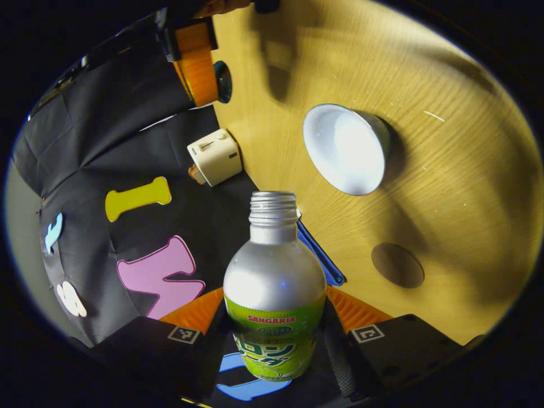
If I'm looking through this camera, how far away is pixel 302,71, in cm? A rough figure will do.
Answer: 18
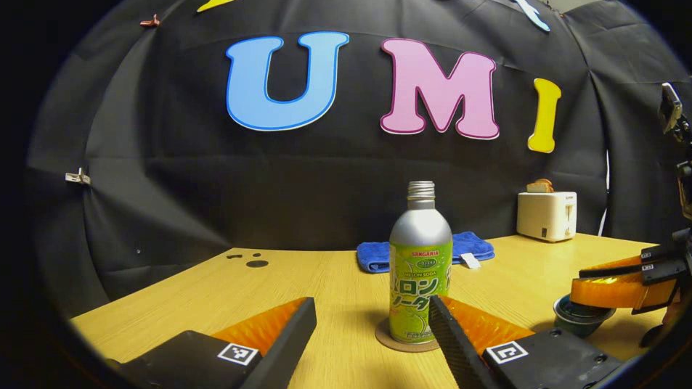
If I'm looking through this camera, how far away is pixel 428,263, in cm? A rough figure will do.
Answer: 20
